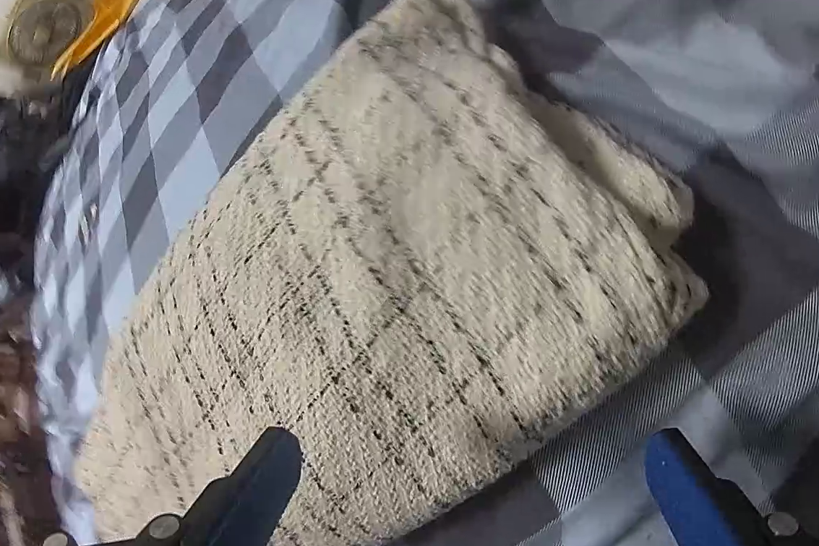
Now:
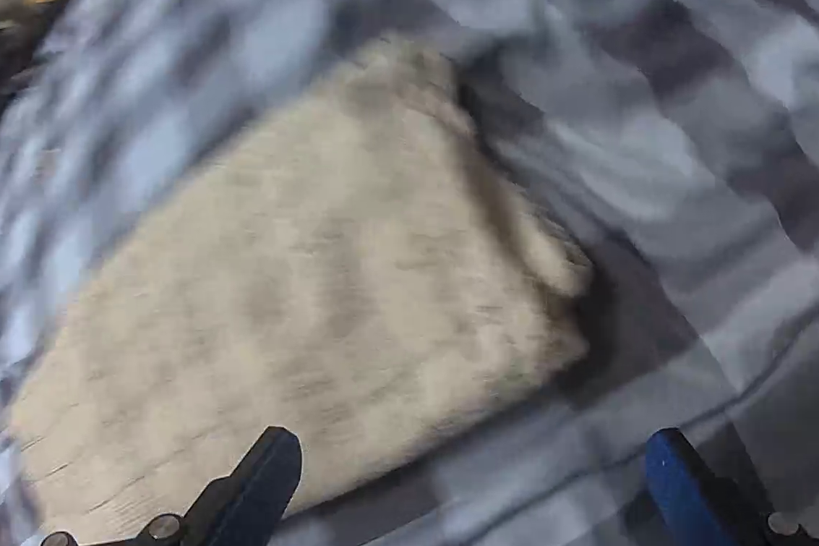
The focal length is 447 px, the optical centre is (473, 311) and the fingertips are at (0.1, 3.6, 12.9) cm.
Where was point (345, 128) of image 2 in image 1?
[373, 87]
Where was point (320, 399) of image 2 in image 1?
[388, 404]
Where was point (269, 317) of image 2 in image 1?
[315, 312]
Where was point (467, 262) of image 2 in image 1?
[544, 203]
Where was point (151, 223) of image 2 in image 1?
[182, 240]
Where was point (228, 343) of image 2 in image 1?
[274, 352]
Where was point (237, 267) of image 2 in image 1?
[273, 263]
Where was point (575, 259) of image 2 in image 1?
[672, 182]
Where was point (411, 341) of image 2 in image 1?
[490, 313]
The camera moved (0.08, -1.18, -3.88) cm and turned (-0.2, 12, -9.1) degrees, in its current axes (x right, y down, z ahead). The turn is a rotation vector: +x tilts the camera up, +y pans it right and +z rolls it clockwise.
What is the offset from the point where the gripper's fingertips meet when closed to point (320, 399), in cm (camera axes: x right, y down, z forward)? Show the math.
Same point in image 1: (388, 404)
Lens distortion: too large to triangulate
Estimated depth ≈ 19.3 cm
Right of the camera ≈ -7.0 cm
Down from the camera ≈ 4.0 cm
Offset = (right, down, depth) - fingertips = (-7.0, 4.0, 19.3) - (0.1, 3.6, 12.9) = (-7.1, 0.4, 6.4) cm
Between the fingers? no
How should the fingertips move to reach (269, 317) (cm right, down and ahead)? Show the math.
Same point in image 1: (315, 312)
Lens distortion: too large to triangulate
Estimated depth ≈ 20.4 cm
Right of the camera ≈ -10.0 cm
Down from the camera ≈ 0.3 cm
Offset = (right, down, depth) - fingertips = (-10.0, 0.3, 20.4) - (0.1, 3.6, 12.9) = (-10.1, -3.3, 7.5) cm
Between the fingers? no
